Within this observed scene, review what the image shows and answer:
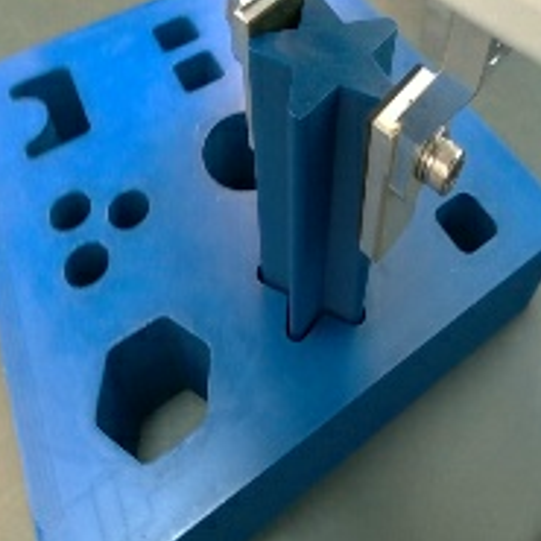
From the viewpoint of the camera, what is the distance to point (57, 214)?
0.217 meters

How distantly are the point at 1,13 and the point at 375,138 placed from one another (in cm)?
39.8

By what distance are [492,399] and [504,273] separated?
2.20 inches

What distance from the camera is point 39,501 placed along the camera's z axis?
155mm

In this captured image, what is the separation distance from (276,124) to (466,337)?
0.131 metres

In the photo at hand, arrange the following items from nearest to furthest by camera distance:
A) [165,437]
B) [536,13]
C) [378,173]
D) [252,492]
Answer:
[536,13] → [378,173] → [252,492] → [165,437]

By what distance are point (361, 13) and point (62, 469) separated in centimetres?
24.3

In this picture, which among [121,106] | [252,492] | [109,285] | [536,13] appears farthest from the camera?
[121,106]

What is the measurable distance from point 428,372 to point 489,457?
0.043 metres

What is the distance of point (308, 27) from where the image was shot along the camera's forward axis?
12.5 cm

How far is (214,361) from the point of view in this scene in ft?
0.577

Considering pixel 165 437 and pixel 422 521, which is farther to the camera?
pixel 165 437

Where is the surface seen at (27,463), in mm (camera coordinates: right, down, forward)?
(-83, 50, 161)

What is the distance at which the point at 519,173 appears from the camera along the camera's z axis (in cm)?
21.3

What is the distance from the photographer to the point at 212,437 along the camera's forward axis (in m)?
0.162

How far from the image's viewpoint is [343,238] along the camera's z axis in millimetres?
140

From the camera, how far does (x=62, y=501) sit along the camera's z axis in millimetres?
154

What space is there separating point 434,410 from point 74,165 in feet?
0.643

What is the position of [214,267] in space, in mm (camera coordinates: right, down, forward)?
(-23, -1, 196)

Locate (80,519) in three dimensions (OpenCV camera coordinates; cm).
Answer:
(-6.1, 6.1, 15.1)

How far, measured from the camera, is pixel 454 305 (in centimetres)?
18.2

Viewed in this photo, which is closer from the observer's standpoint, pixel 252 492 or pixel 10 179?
pixel 252 492

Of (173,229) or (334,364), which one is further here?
(173,229)
